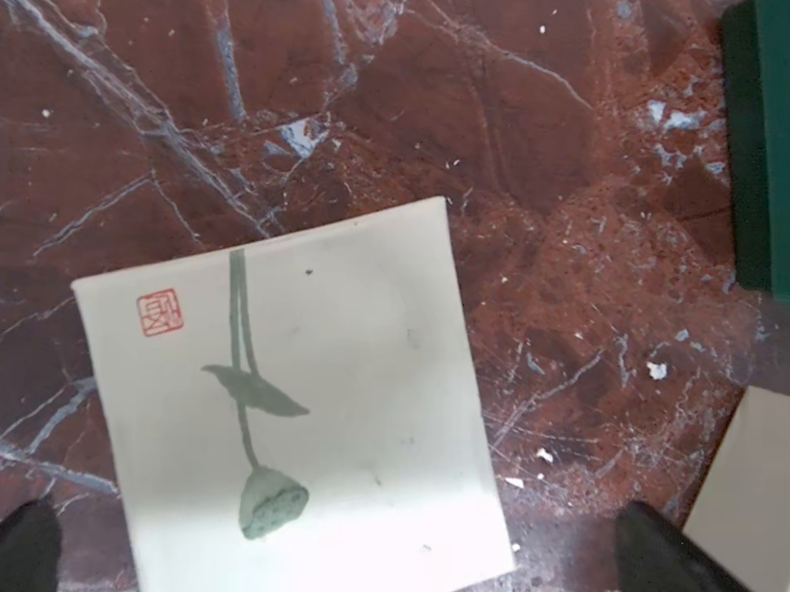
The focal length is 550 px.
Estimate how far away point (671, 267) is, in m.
0.17
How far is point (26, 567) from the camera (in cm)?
8.6
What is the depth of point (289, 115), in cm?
15.1
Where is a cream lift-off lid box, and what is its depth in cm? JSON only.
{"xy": [287, 373], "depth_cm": 12.7}
